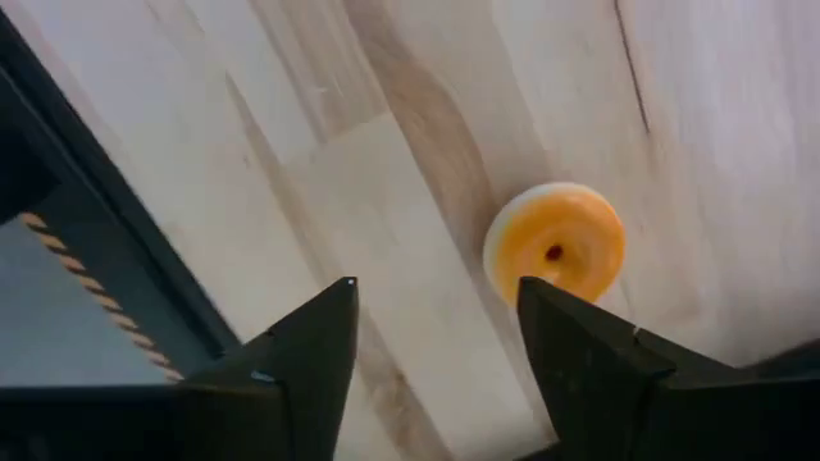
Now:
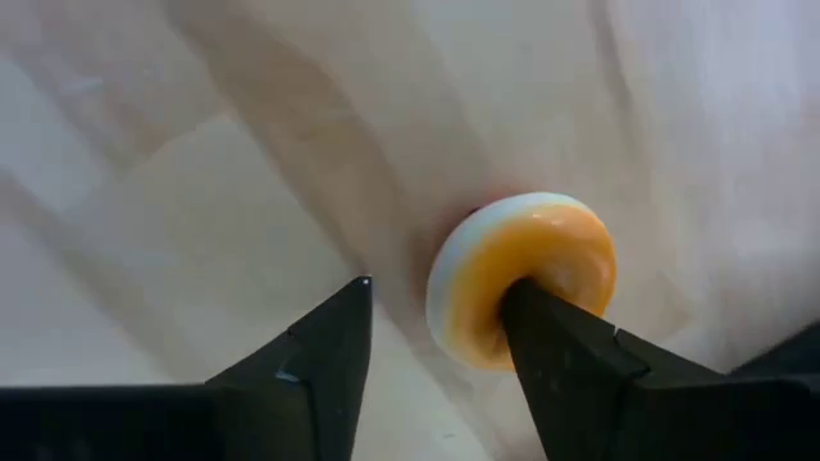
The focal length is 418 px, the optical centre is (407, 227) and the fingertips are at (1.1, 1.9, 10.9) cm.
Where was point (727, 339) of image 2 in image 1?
[736, 337]
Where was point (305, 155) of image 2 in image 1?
[429, 143]
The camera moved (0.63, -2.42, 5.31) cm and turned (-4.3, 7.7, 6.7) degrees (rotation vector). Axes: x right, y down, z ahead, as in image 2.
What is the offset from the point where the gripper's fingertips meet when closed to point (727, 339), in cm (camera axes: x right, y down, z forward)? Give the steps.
Same point in image 1: (736, 337)
Lens distortion: small
With the camera's turn undone = (736, 337) rotated by (4.3, -7.7, -6.7) degrees = (657, 264)
Shift in y = 264 - 339 = -75 px
Pixels from centre = 264 - 227 = 37 px
Depth = (focal length * move down - pixels from centre * move ahead) / shift = (418 * (-2.42) - 37 * 5.31) / (-75) = (-1011.56 - 196.47) / (-75) = -1208.03 / (-75) = 16.1 cm
Right of the camera ~ 12.5 cm
Down from the camera ~ 4.4 cm
Offset = (right, down, depth) - fingertips = (12.5, 4.4, 16.1) - (1.1, 1.9, 10.9) = (11.4, 2.5, 5.2) cm
Between the fingers? no
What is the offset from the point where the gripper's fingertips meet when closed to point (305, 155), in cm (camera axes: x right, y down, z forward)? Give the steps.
Same point in image 1: (429, 143)
Lens distortion: small
With the camera's turn undone = (429, 143) rotated by (4.3, -7.7, -6.7) degrees = (361, 111)
Shift in x = 361 - 305 = 56 px
Pixels from centre = 361 - 407 = -46 px
Depth = (focal length * move right - pixels from centre * move ahead) / shift = (418 * 0.63 - (-46) * 5.31) / 56 = (263.34 - (-244.26)) / 56 = 507.6 / 56 = 9.1 cm
Right of the camera = (x - centre x) * depth / focal length = (305 - 407) * 9.1 / 418 = -2.2 cm
Down from the camera = (y - centre y) * depth / focal length = (155 - 227) * 9.1 / 418 = -1.6 cm
Offset = (right, down, depth) - fingertips = (-2.2, -1.6, 9.1) - (1.1, 1.9, 10.9) = (-3.3, -3.5, -1.8) cm
Between the fingers? no
